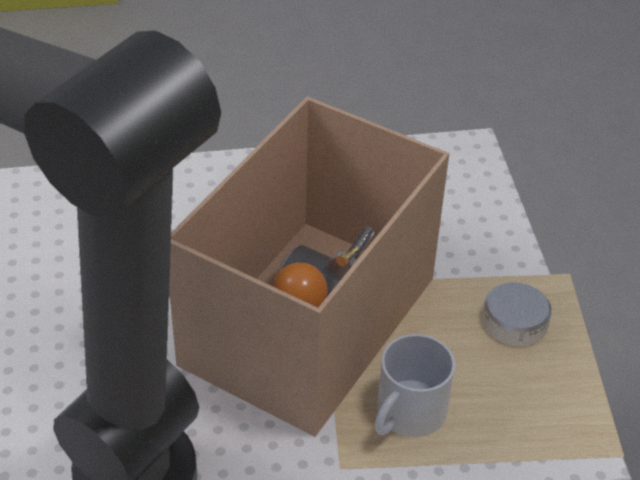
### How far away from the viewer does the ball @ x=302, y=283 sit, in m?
1.41 meters

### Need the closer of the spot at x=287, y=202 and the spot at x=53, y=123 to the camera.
the spot at x=53, y=123

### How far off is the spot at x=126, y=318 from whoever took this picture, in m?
1.07 meters

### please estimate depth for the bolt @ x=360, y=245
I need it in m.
1.48 meters

